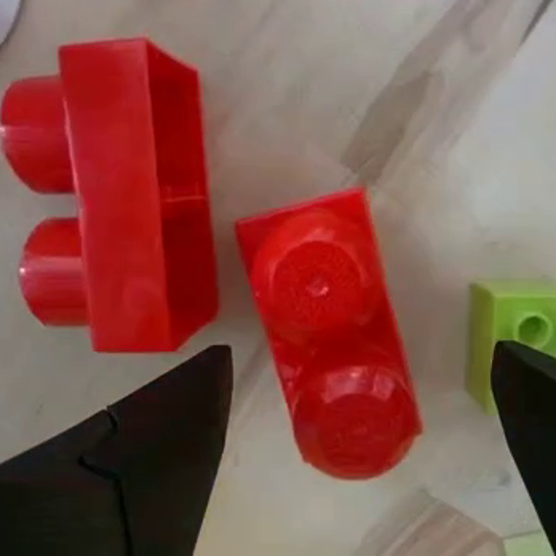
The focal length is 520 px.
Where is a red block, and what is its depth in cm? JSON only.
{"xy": [328, 357], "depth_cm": 11.4}
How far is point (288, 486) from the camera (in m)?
0.150
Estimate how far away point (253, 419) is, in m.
0.146
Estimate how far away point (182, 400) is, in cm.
7.9
